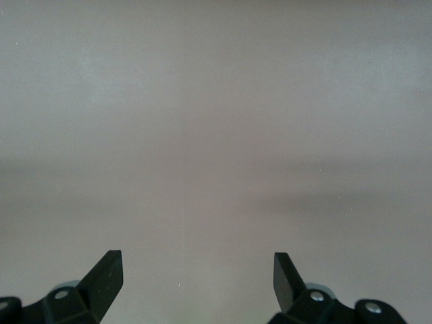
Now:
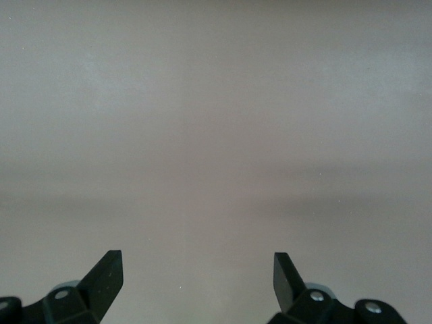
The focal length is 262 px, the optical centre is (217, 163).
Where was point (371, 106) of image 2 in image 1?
[372, 102]
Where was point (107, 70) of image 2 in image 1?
[103, 66]
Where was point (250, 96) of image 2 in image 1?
[248, 91]
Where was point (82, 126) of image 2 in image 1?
[78, 123]
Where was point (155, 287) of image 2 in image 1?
[154, 286]
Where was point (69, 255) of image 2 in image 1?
[66, 254]
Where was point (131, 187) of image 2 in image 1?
[129, 185]
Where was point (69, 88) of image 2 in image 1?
[64, 84]
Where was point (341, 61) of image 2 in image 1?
[342, 55]
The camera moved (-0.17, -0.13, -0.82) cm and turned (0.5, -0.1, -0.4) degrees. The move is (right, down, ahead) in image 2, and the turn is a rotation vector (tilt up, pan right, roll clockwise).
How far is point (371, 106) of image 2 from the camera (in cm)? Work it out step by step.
In image 1: (372, 102)
Lens distortion: small
Without the rotation = (372, 102) rotated by (-0.5, 0.1, 0.4) degrees = (373, 105)
Parallax in x = 373 - 371 = 2 px, too small to triangulate
Depth by eye: about 54.9 cm
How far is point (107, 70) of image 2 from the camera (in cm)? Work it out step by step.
In image 1: (103, 66)
Lens distortion: small
Without the rotation = (103, 66) rotated by (-0.5, 0.1, 0.4) degrees = (105, 68)
Parallax in x = 105 - 107 = -2 px, too small to triangulate
Depth by eye: about 53.4 cm
